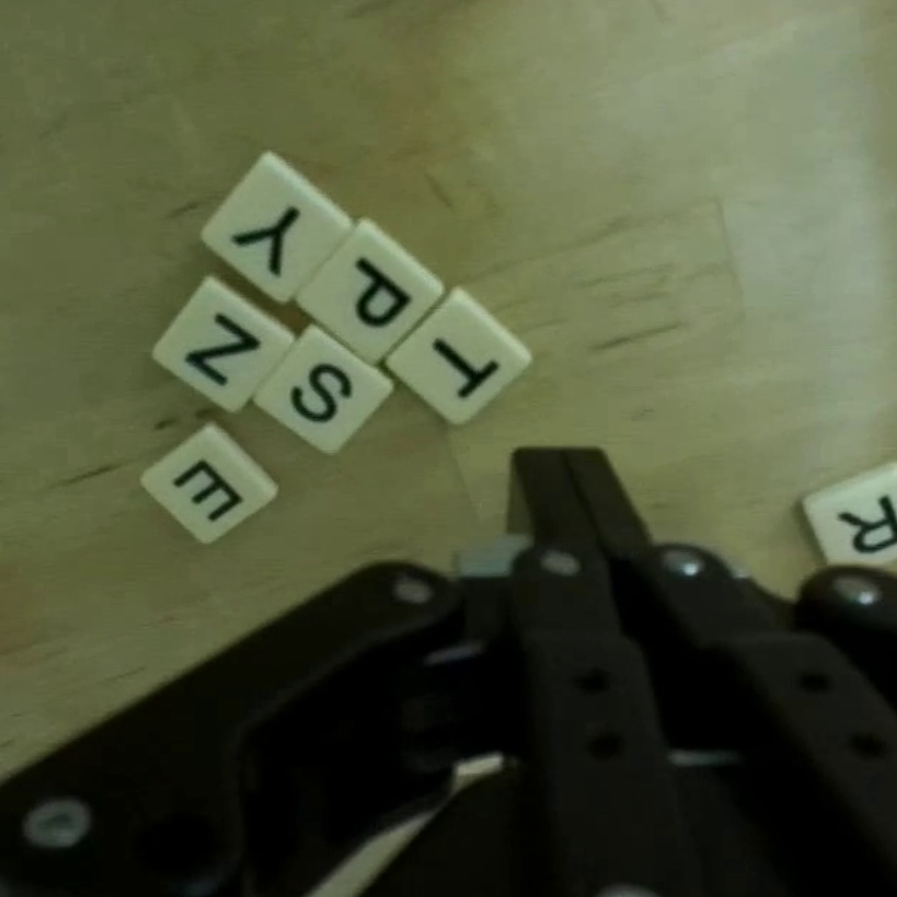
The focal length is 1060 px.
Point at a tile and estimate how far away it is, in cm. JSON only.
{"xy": [327, 390], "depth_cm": 18.6}
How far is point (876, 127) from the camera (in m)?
0.17
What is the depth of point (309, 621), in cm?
11.4
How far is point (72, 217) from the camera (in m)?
0.18
